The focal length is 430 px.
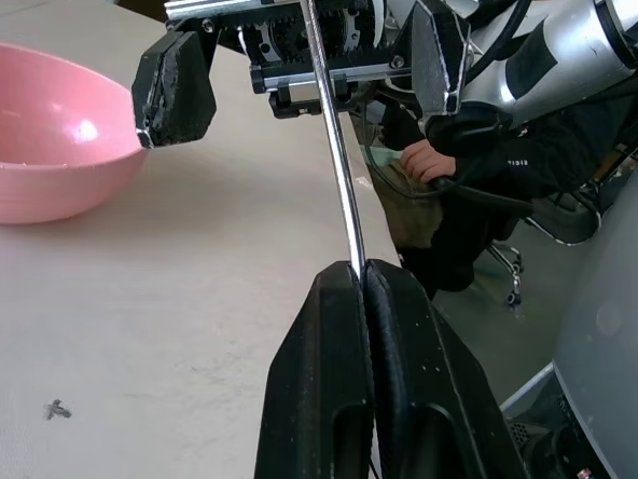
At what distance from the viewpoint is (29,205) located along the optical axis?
0.181 meters

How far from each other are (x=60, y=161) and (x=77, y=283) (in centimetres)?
9.5

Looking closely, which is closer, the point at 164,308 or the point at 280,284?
the point at 164,308

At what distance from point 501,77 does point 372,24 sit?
0.601ft

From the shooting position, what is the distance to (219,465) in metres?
0.168

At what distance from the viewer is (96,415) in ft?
0.535

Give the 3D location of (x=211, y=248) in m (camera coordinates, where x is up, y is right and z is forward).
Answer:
(-0.006, -0.067, 0.268)

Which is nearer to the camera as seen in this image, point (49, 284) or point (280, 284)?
point (49, 284)

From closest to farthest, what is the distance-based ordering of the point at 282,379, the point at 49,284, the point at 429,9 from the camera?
the point at 282,379 < the point at 429,9 < the point at 49,284

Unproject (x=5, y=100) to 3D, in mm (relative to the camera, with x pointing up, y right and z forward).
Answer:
(84, -189, 252)

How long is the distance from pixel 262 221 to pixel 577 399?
0.227 meters

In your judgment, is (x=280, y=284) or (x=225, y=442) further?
(x=280, y=284)

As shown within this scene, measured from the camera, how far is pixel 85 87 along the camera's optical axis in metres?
0.260

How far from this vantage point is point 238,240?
0.286 meters

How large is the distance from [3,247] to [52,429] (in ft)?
0.328

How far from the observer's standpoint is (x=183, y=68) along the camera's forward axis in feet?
0.446

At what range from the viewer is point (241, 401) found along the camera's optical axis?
19.5cm

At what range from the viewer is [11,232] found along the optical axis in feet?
0.693

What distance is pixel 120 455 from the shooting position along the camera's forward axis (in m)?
0.156

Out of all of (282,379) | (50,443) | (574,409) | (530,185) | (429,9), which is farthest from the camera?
(530,185)

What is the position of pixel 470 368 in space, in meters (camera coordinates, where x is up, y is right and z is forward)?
(-0.020, 0.023, 0.064)

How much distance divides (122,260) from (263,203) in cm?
12.8

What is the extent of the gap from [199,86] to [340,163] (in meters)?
0.082
